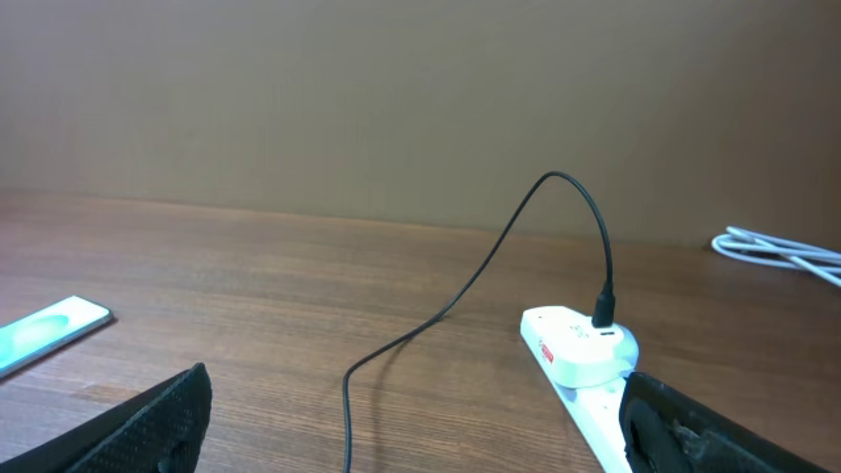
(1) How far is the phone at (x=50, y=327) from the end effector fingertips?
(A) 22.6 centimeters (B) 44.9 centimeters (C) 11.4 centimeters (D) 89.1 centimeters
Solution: B
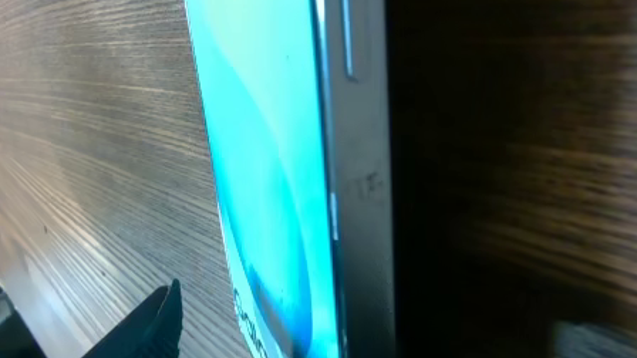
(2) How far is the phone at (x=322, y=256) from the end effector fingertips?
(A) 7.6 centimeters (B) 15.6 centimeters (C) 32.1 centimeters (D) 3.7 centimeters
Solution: D
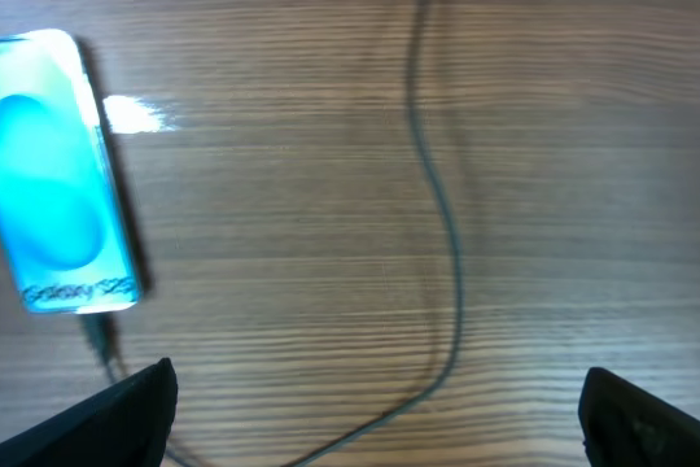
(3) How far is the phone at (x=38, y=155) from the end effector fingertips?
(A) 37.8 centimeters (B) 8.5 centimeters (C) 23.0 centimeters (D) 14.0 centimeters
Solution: C
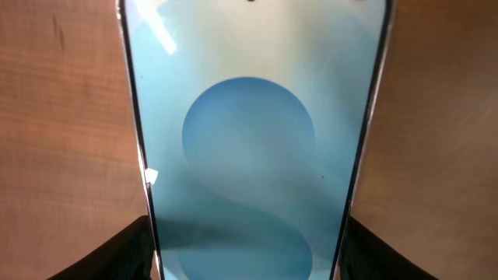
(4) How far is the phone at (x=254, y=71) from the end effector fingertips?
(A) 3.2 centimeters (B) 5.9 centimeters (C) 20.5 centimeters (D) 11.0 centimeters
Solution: B
